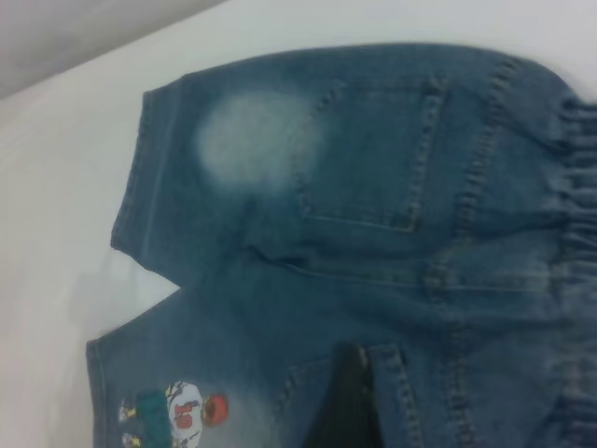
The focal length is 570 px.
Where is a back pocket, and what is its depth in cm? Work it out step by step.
Position in the image: (366, 179)
Edges: (351, 222), (379, 82)
Size in the image = sqrt((379 - 351)^2 + (222 - 82)^2) = 143 px
Real size: about 12.0 cm
Depth = focal length * real size / size in the image = 570 * 12.0 / 143 = 47.8 cm
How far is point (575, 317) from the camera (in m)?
0.338
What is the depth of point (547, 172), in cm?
37.3
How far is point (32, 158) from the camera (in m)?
0.805
